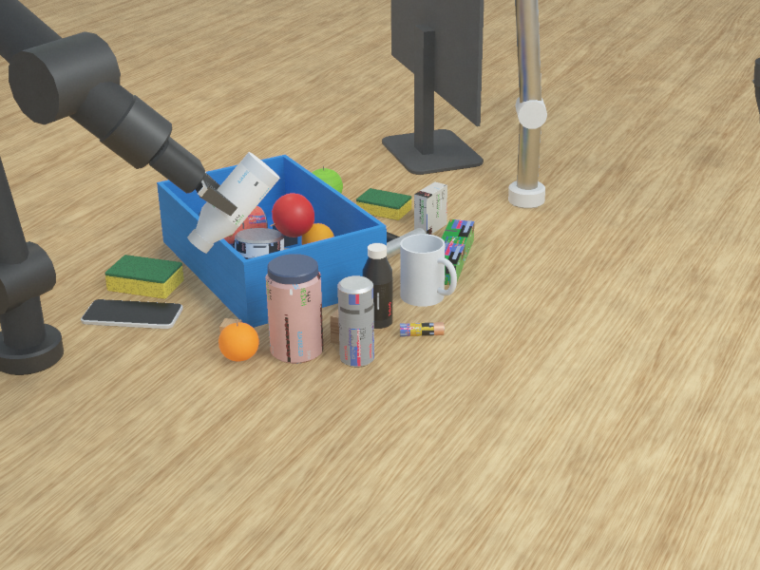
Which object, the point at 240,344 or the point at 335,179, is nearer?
the point at 240,344

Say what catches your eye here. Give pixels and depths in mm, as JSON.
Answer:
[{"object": "box", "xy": [457, 245], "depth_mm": 2057}]

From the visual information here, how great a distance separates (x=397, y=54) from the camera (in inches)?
104.49

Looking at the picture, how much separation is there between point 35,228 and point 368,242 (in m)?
0.71

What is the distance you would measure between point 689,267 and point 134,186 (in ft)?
3.69

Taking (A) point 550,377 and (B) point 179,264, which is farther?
(B) point 179,264

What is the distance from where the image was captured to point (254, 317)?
188.1 centimetres

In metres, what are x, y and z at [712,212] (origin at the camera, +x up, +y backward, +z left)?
(0.141, -2.263, -0.645)

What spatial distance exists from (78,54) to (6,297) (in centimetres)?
54.8

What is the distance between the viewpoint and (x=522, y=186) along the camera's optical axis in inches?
89.89

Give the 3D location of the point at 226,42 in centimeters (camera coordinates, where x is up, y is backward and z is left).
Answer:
(69.4, -333.4, 43.9)

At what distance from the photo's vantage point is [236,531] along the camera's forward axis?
4.734 ft

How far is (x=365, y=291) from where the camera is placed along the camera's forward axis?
1.72 m

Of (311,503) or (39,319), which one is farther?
(39,319)

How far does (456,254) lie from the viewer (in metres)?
2.03

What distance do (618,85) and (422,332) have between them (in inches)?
53.59

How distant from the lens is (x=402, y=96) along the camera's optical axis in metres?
2.90

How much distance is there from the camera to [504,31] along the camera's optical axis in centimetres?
339.4
